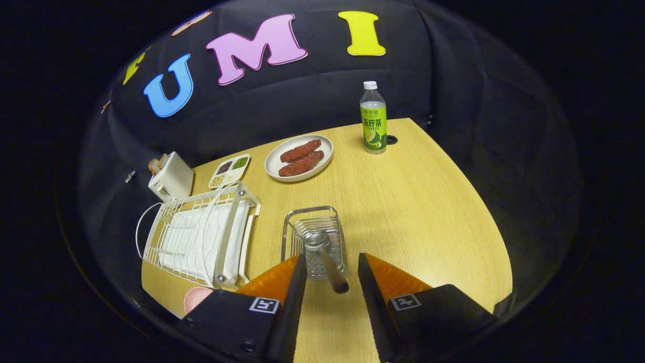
The snack tray near (229, 171) is how far from the camera (centimeters)? Answer in JSON. Answer: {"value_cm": 52.1}
Estimate how far from the lens the table near (412, 212) is. I need it in centimeters. Answer in JSON. Answer: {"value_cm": 28.3}
Could you estimate how far the bottle near (373, 118) is from the camera (centimeters)? Answer in JSON. Answer: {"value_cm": 36.1}
The white dish rack near (199, 239) is how far from the camera (centimeters)? Answer in JSON. Answer: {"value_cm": 33.6}
What's the camera's distance to pixel (298, 173) (centimeters)? Answer in JSON. Answer: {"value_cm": 42.1}
How far does the camera sit from pixel (259, 210) (centimeters)? Answer in JSON. Answer: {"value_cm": 37.7}
